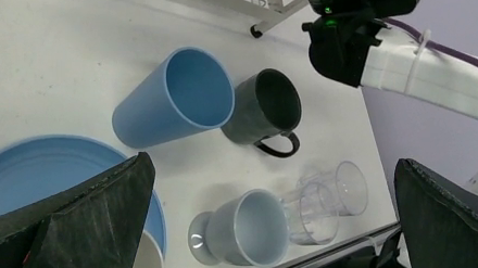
Prompt: Suppose the dark mug stays put and the blue tumbler is blown away from it. Would the blue tumbler drift to the right in the photo?
Response: no

Prompt: Suppose the blue tumbler stays put and the dark mug is blown toward it. Would the dark mug drift to the right in the photo?
Response: no

